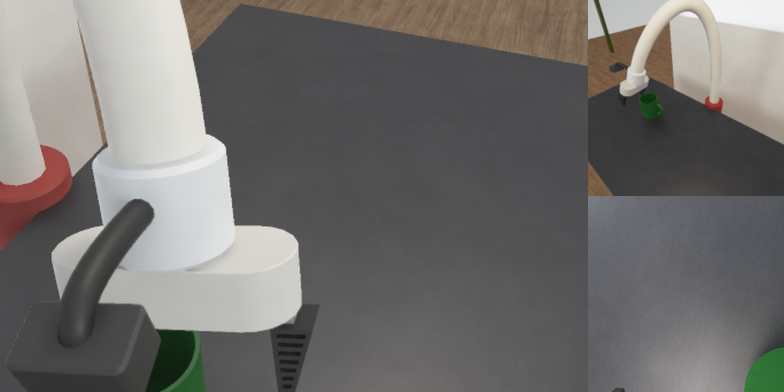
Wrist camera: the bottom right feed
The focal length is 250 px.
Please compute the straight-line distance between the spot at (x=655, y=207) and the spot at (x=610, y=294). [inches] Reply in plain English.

That's roughly 4 inches.

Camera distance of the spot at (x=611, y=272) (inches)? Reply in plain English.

Approximately 10 inches.

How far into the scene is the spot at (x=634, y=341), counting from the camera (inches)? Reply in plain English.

About 10 inches from the camera.

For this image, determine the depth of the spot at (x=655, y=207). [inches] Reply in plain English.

The spot at (x=655, y=207) sits about 9 inches away.

